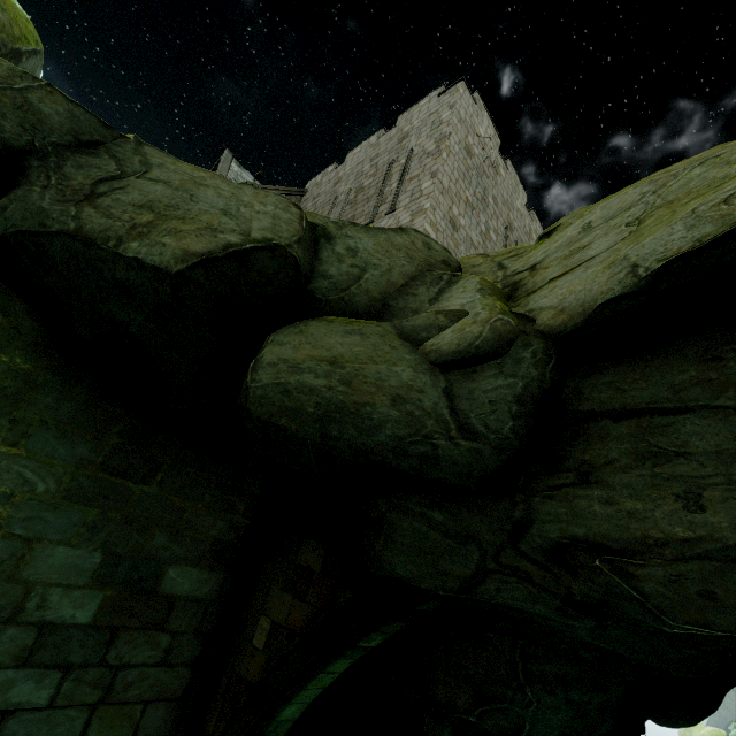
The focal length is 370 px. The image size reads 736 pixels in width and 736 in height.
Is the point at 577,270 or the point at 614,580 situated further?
the point at 577,270

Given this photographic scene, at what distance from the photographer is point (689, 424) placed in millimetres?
3346

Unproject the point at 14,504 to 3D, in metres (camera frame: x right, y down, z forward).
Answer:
(-4.29, 1.65, 4.46)

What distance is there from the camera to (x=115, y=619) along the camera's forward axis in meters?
5.05

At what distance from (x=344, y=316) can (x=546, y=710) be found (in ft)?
16.3

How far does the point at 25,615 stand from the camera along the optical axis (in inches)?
174

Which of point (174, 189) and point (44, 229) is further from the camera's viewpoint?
point (174, 189)

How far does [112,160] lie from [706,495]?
7085 millimetres

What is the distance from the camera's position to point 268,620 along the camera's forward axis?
18.9 ft

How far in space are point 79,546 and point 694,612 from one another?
266 inches

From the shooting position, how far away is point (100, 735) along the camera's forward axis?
4.80 meters

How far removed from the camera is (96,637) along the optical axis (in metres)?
4.88

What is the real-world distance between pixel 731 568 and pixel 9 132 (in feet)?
26.2

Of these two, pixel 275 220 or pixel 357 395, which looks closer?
pixel 357 395

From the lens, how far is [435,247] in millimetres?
5848

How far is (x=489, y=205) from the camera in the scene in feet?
47.3

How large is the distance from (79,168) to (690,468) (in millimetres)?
7041

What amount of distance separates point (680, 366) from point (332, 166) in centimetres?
1960

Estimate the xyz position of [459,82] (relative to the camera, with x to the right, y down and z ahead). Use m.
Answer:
(3.50, -10.93, 14.08)

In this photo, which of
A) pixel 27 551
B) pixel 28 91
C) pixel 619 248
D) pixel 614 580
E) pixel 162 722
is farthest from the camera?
pixel 162 722

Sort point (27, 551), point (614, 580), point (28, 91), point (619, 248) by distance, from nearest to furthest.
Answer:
point (614, 580), point (619, 248), point (28, 91), point (27, 551)

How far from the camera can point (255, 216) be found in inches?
179

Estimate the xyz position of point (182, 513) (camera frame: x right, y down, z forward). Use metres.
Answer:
(-2.95, 2.31, 5.84)
